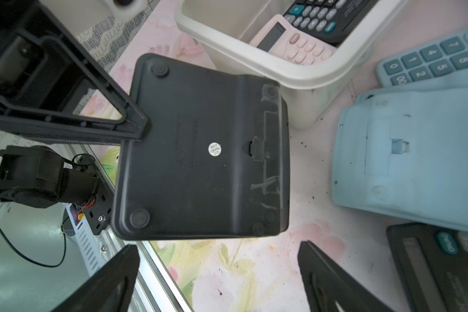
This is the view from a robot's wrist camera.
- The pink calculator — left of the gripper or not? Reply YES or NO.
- NO
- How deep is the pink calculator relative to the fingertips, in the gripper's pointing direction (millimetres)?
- 265 millimetres.
